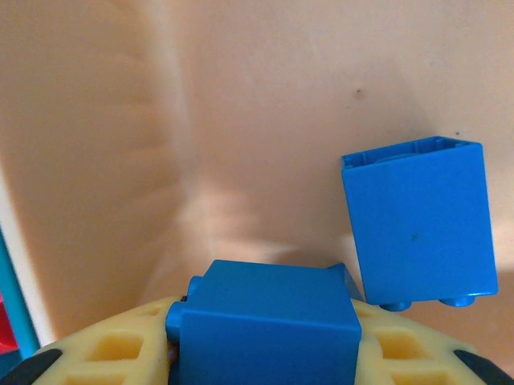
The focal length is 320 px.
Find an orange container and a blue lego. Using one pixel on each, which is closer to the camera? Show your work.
Orange container: at (241, 96), depth ≈ 11.3 cm
Blue lego: at (265, 325), depth ≈ 6.4 cm
Compare the depths: 6.4 < 11.3
Closer to the camera: blue lego
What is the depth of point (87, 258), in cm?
8.5
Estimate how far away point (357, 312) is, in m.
0.079
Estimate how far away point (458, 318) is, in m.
0.112
